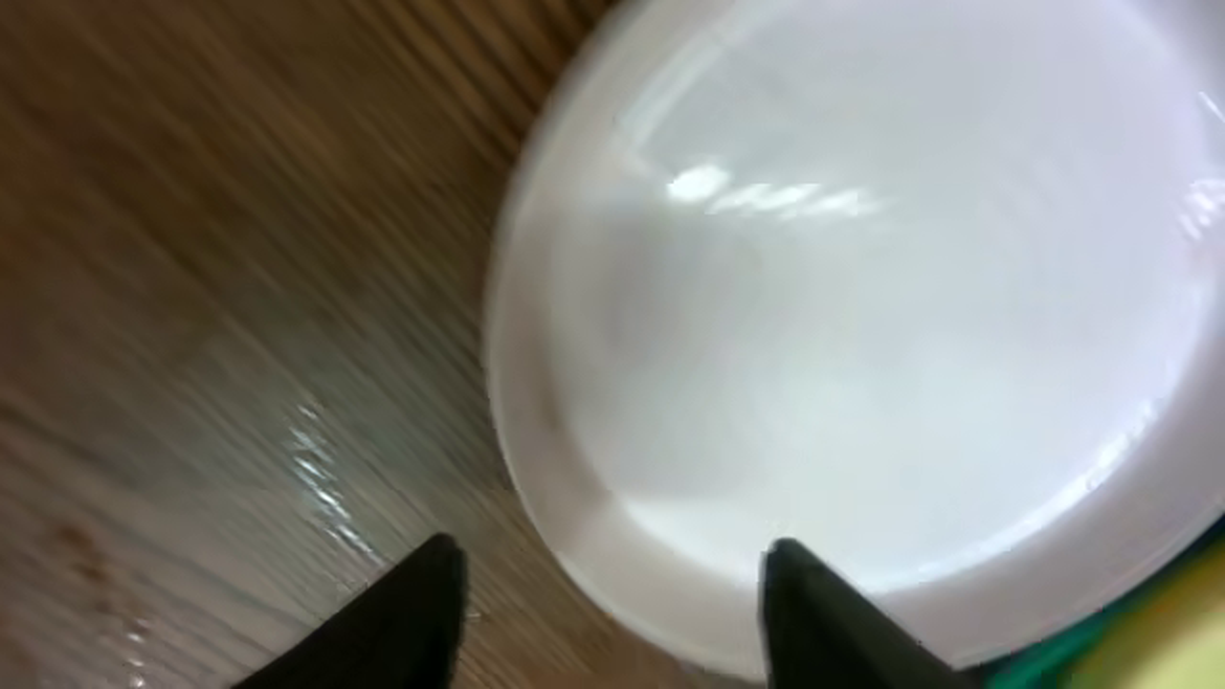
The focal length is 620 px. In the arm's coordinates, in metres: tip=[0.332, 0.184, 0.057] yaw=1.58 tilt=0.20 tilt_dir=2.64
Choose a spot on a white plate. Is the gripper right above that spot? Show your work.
White plate: pixel (856, 324)
Where the gripper would land: (585, 407)
Offset right in the image ≈ 0.069 m
Offset up in the image ≈ 0.021 m
Image right, in the arm's axes = (cos(yaw), sin(yaw)) = (cos(1.58), sin(1.58)) = (-0.009, 1.000)
Image up, in the arm's axes = (-sin(yaw), cos(yaw)) = (-1.000, -0.009)
Move = offset right × image right + offset up × image up = 0.069 × (-0.009, 1.000) + 0.021 × (-1.000, -0.009) = (-0.022, 0.069) m
Goal = tip + move = (0.332, 0.184) + (-0.022, 0.069) = (0.310, 0.253) m
Length of the move = √((-0.022)² + 0.069²) = 0.072 m
Lined up (within 0.02 m)? 0.072 ≥ 0.02, so no
